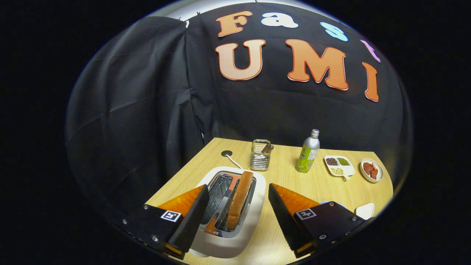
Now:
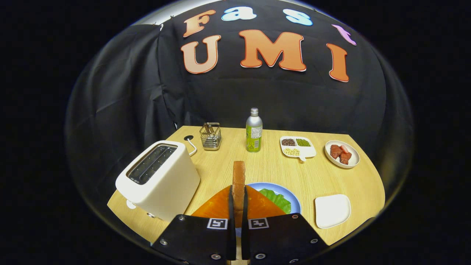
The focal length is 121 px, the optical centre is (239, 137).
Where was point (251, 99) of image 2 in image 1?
[294, 115]
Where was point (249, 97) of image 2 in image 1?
[292, 112]
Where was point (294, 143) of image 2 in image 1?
[336, 162]
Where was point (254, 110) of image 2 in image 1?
[316, 132]
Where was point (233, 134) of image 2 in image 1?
[277, 152]
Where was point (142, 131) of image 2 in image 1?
[164, 138]
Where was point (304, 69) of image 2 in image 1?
[347, 88]
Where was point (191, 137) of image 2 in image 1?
[230, 152]
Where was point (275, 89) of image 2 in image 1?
[318, 105]
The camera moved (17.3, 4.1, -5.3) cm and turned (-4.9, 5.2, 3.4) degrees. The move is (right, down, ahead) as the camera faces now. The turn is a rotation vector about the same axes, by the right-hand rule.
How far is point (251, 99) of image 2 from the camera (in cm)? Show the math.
In image 1: (294, 115)
Lens distortion: too large to triangulate
Depth: about 68.9 cm
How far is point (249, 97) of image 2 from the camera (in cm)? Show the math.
In image 1: (292, 112)
Lens distortion: too large to triangulate
Depth: about 68.6 cm
